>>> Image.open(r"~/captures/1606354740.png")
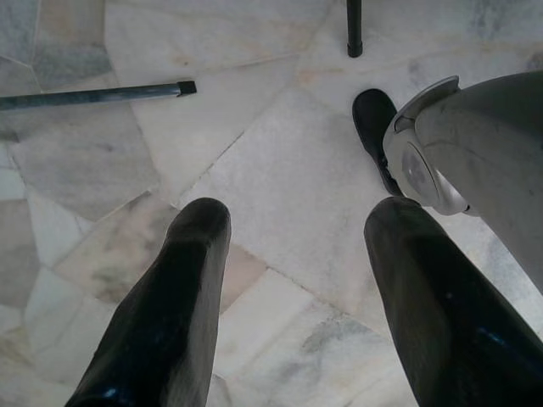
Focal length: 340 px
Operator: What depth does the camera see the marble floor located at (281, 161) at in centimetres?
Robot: The marble floor located at (281, 161) sits about 60.8 cm away.
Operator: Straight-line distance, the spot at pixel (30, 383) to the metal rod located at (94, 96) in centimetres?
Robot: About 81.0 cm.
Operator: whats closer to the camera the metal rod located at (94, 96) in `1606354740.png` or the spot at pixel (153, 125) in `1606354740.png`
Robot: I'd say the metal rod located at (94, 96) in `1606354740.png`.
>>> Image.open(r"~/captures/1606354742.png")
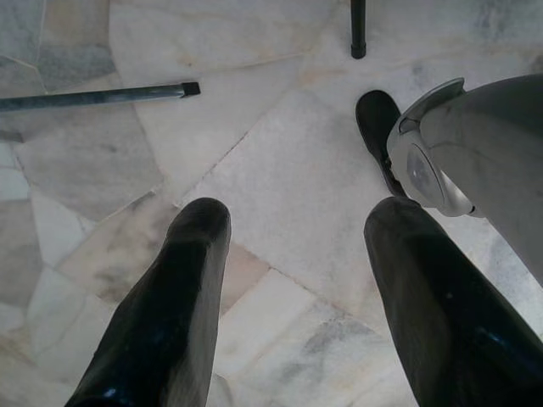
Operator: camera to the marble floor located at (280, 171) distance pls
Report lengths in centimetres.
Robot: About 61.3 cm from the camera.
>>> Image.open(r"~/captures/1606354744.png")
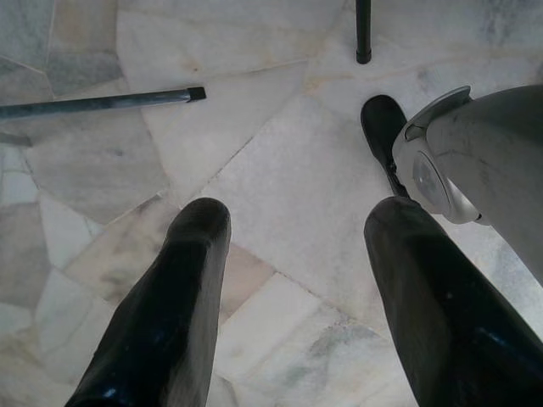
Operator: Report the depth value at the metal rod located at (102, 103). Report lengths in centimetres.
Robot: The metal rod located at (102, 103) sits about 49.2 cm away.
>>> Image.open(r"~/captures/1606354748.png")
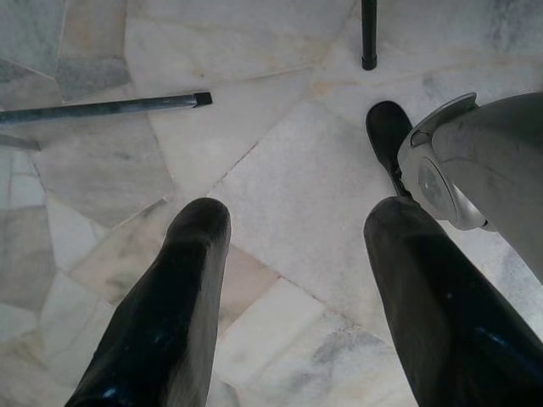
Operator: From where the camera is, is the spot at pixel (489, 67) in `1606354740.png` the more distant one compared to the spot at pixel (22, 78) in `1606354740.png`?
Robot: no
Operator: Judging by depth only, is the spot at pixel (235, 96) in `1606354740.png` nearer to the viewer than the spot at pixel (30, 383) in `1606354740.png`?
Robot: yes
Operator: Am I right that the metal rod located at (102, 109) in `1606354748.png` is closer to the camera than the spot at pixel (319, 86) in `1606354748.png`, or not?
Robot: yes
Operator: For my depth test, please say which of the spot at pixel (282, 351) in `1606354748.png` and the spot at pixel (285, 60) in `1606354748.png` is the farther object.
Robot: The spot at pixel (282, 351) in `1606354748.png`, I'd say.
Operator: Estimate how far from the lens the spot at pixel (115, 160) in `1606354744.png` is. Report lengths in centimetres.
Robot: 66.4 cm from the camera.
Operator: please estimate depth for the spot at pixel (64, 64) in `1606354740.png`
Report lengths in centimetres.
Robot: 62.2 cm, roughly.
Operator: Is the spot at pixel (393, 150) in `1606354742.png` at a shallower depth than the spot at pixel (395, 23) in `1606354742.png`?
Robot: yes
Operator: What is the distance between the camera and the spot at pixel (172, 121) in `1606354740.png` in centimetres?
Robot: The camera is 61.8 cm from the spot at pixel (172, 121) in `1606354740.png`.
